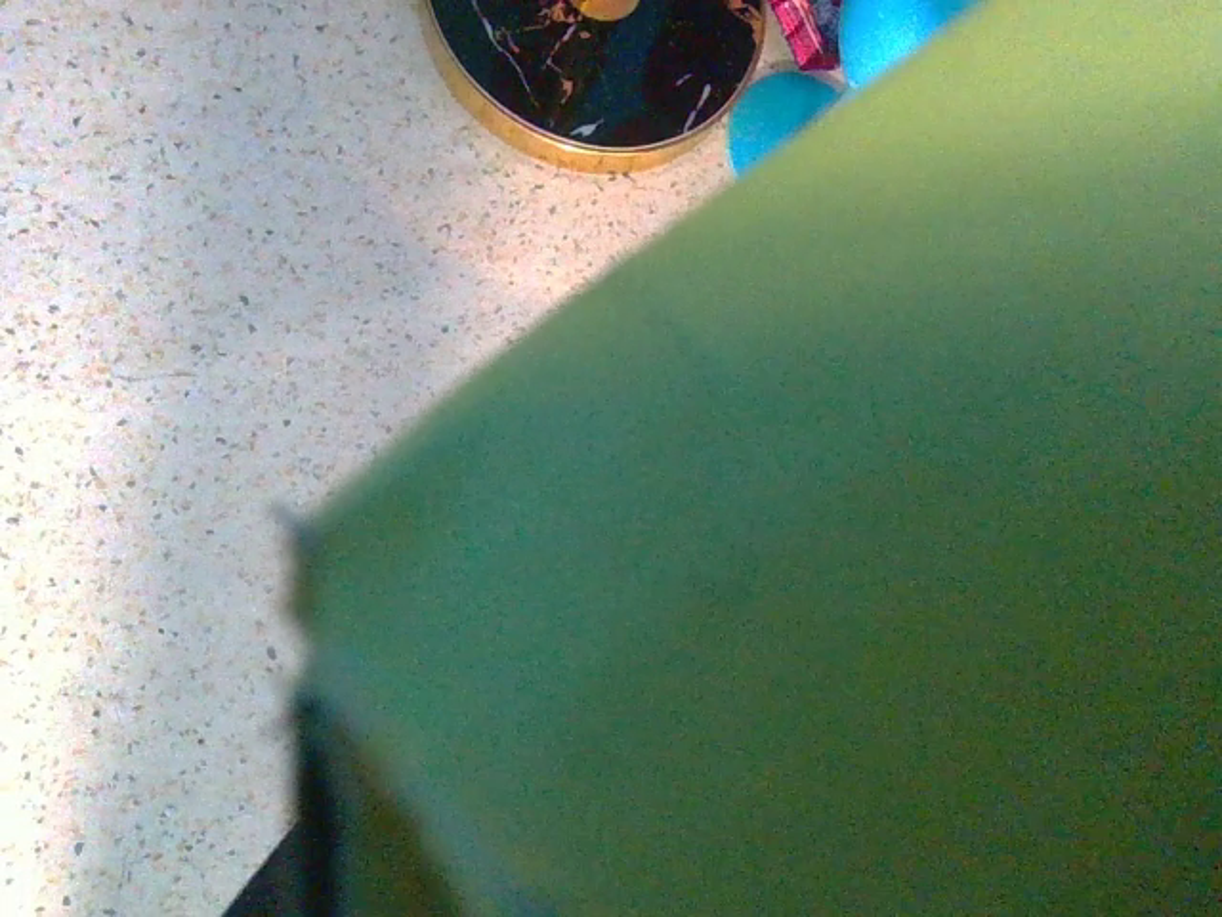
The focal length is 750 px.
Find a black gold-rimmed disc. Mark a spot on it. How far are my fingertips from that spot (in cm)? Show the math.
Where the fingertips would meet: at (620, 730), depth ≈ 9.3 cm
Black gold-rimmed disc: at (592, 85), depth ≈ 31.4 cm
Forward = object depth - fingertip depth = 31.4 - 9.3 = 22.1 cm
Right of the fingertips ≈ -0.9 cm
Down from the fingertips ≈ -19.2 cm
Total distance = sqrt(forward^2 + right^2 + down^2) = sqrt(22.1^2 + (-0.9)^2 + (-19.2)^2) = 29.3 cm
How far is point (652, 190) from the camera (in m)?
0.340
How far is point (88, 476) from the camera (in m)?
0.282
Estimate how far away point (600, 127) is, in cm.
31.4
